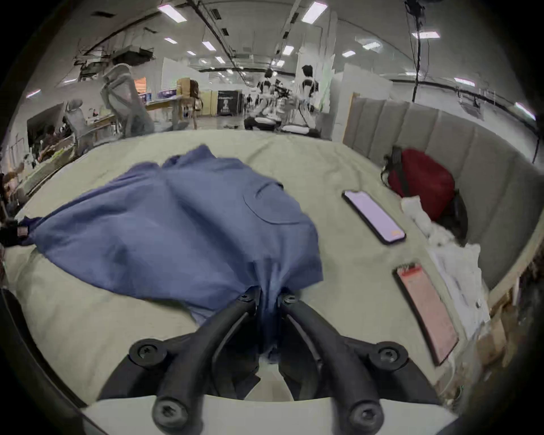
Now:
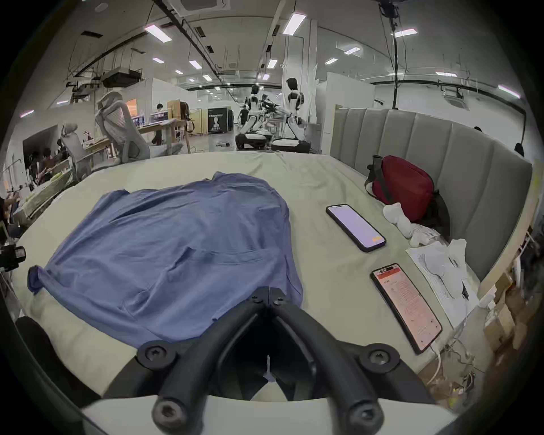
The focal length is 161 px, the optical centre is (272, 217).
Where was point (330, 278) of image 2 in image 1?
[350, 272]
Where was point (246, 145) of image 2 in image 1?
[254, 128]
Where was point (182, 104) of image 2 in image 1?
[192, 82]
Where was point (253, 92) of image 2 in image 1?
[266, 76]
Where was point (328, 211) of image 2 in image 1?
[344, 196]
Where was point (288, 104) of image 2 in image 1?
[302, 90]
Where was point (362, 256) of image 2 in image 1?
[382, 250]
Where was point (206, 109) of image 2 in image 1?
[216, 91]
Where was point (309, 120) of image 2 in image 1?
[322, 109]
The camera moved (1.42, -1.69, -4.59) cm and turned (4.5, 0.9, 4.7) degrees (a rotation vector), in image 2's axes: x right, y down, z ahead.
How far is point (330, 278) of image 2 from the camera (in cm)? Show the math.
Same point in image 1: (350, 272)
Lens distortion: too large to triangulate
Depth by eye: about 22.5 cm
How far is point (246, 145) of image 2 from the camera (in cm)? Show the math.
Same point in image 1: (254, 128)
Lens distortion: too large to triangulate
Depth by eye: about 331.7 cm
